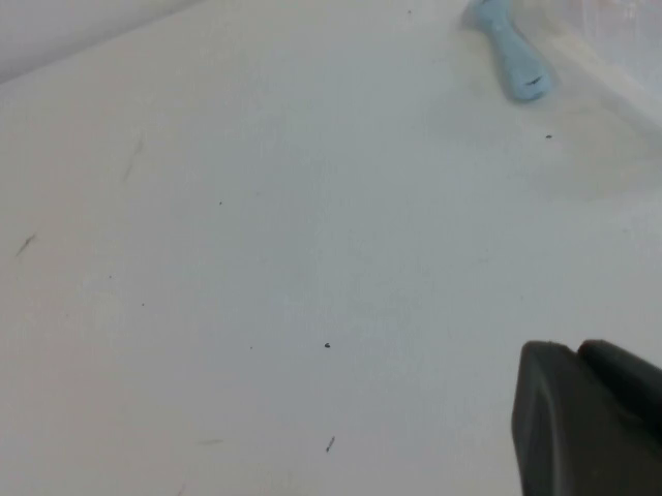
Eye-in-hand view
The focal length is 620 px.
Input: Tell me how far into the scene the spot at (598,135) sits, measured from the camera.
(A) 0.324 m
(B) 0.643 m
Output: A
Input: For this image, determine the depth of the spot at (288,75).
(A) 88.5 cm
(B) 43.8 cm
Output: B
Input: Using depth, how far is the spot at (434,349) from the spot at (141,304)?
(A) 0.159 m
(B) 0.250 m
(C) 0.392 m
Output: A
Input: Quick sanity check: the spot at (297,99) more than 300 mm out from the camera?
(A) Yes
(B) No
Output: A
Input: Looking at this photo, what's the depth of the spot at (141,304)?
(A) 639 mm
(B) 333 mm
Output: B
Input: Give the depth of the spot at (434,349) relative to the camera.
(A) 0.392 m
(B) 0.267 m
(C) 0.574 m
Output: B
